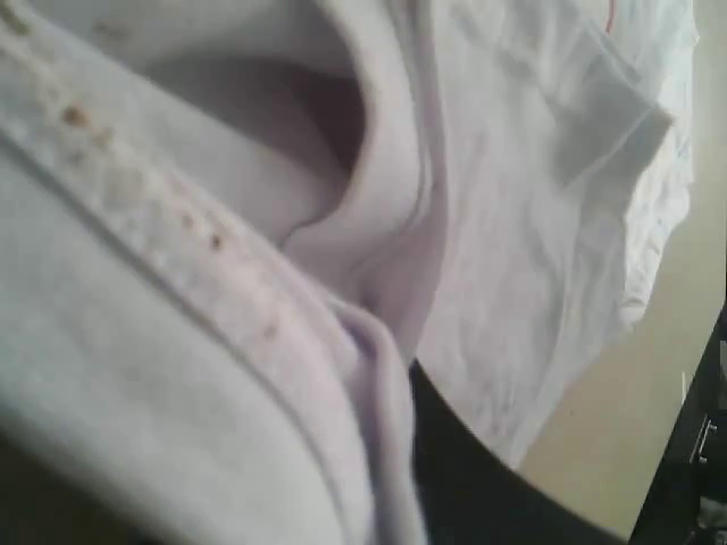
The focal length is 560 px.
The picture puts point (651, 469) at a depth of 544 millimeters.
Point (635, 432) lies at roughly 490 millimeters from the camera.
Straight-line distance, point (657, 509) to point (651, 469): 72 millimeters.
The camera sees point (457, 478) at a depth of 72 millimeters.
